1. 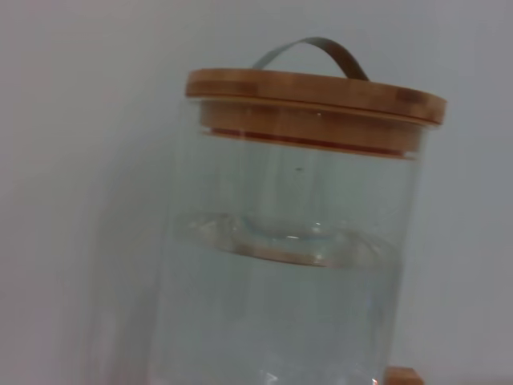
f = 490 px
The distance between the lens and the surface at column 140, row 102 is 38 centimetres.
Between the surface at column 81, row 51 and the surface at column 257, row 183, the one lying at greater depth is the surface at column 81, row 51.
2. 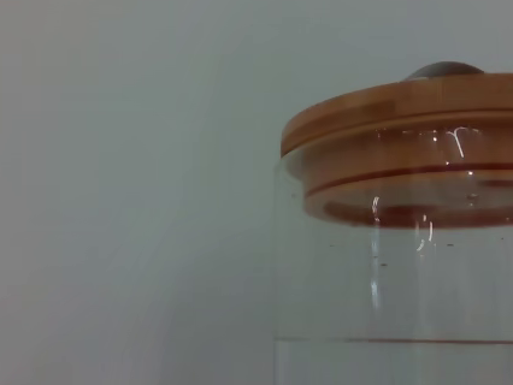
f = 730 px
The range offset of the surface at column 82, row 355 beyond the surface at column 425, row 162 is 13 centimetres.
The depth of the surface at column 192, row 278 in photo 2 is 40 centimetres.
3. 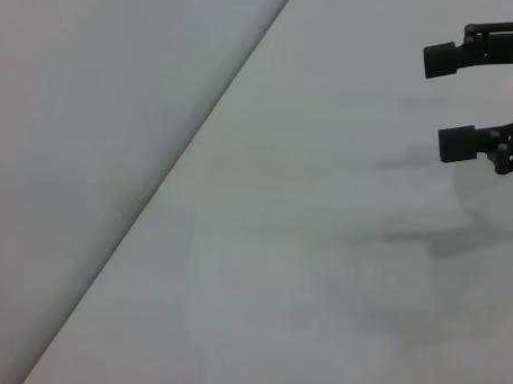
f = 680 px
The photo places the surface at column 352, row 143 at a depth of 51 centimetres.
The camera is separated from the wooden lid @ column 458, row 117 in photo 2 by 25 centimetres.
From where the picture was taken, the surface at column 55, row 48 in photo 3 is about 41 centimetres away.
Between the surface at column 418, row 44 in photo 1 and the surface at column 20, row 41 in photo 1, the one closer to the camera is the surface at column 20, row 41 in photo 1.
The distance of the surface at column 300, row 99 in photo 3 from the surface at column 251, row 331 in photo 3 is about 22 centimetres.
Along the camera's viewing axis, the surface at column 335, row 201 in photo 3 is 48 centimetres out.
